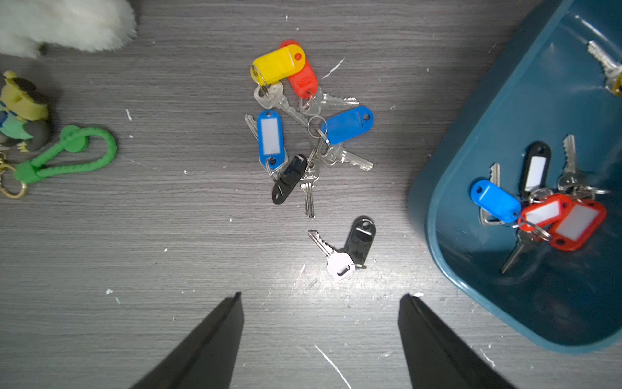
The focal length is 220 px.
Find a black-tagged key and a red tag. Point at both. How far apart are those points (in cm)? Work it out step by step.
Black-tagged key: pixel (292, 174), depth ≈ 18.9 cm
Red tag: pixel (303, 81), depth ≈ 18.7 cm
Gap in the image plane ≈ 7.5 cm
Depth gap = 18.9 - 18.7 = 0.2 cm
Distance = √(gap in the image plane² + depth gap²) = √(7.5² + 0.2²) = 7.5 cm
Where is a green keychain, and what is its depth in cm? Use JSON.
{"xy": [70, 142], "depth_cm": 19.0}
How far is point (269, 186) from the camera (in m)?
0.201
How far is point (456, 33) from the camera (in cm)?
18.9
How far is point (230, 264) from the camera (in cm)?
20.8
